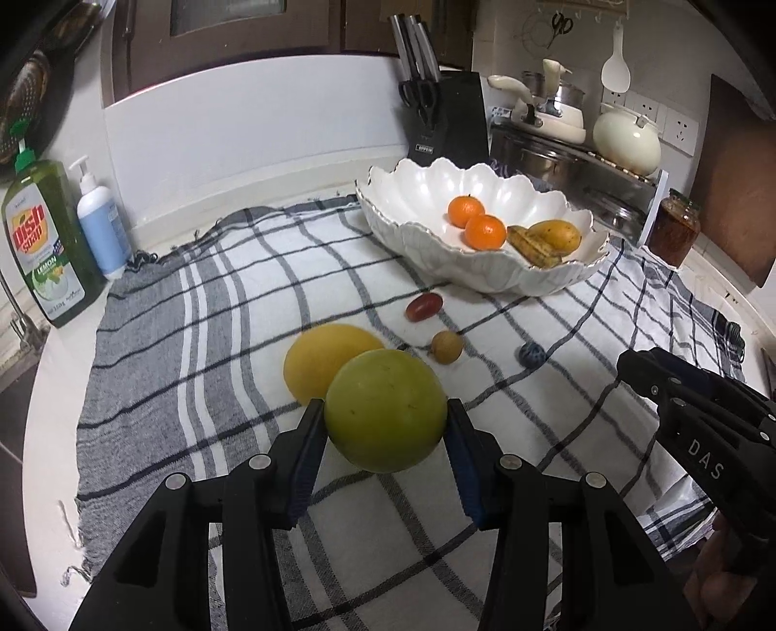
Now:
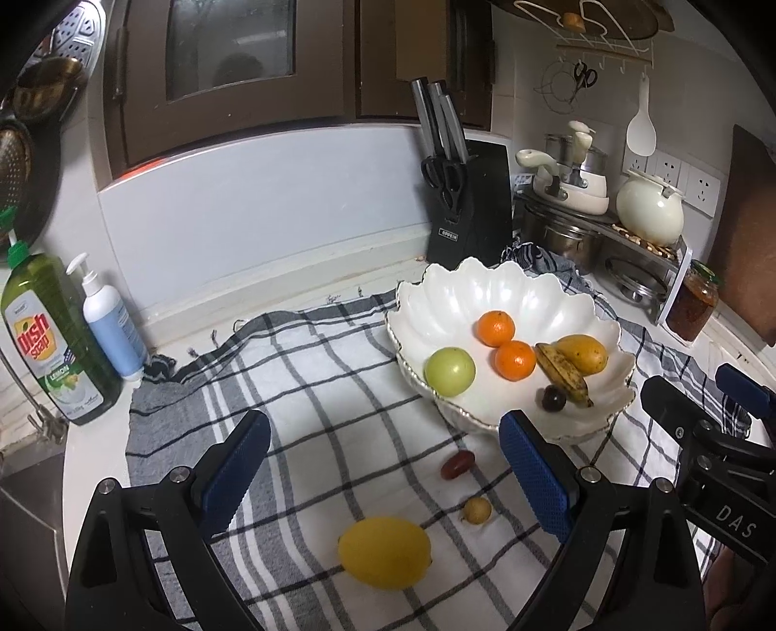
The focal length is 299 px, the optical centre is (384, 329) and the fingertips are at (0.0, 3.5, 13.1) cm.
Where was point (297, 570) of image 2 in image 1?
[240, 410]
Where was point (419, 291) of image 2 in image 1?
[391, 178]
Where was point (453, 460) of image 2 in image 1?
[418, 300]
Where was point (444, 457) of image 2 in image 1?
[410, 301]
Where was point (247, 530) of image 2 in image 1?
[197, 375]
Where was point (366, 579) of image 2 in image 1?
[310, 386]
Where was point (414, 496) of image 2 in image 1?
[377, 334]
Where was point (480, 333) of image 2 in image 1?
[450, 213]
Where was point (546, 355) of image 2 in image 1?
[517, 231]
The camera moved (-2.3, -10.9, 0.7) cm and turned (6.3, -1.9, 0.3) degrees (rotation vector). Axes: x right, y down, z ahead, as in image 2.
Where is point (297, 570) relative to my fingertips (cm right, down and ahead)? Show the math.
In image 1: (240, 410)
Lens distortion: too large to triangulate
Estimated depth ≈ 16.6 cm
Right of the camera ≈ -6.6 cm
Down from the camera ≈ 18.3 cm
Offset = (right, down, depth) − fingertips = (-6.6, 18.3, 16.6) − (0.0, 3.5, 13.1) = (-6.6, 14.8, 3.5) cm
Is that point where the fingertips would close? no
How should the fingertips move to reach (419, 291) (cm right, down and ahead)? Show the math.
In image 1: (391, 178)
Lens distortion: too large to triangulate
Estimated depth ≈ 36.2 cm
Right of the camera = (x − centre x) × depth / focal length = (419 − 384) × 36.2 / 299 = 4.2 cm
Down from the camera = (y − centre y) × depth / focal length = (291 − 329) × 36.2 / 299 = -4.6 cm
Offset = (right, down, depth) − fingertips = (4.2, -4.6, 36.2) − (0.0, 3.5, 13.1) = (4.2, -8.1, 23.1) cm
Is that point where the fingertips would close? no
